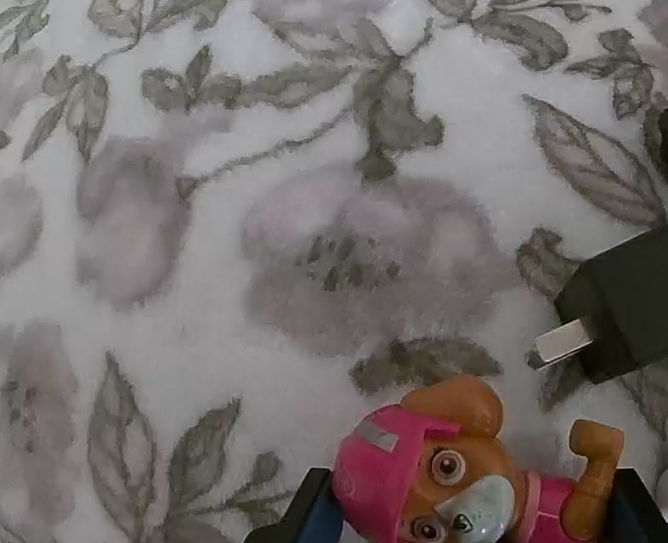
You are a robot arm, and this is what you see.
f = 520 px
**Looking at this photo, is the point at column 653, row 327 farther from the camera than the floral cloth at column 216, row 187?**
no

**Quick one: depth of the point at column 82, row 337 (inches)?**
6.0 in or so.

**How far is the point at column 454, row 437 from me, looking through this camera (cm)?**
The point at column 454, row 437 sits about 9.8 cm away.

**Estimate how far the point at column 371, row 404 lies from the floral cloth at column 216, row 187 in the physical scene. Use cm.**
That's roughly 8.2 cm.

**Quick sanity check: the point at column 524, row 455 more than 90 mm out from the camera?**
yes

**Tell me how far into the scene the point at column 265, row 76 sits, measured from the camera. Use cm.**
The depth is 17.2 cm.

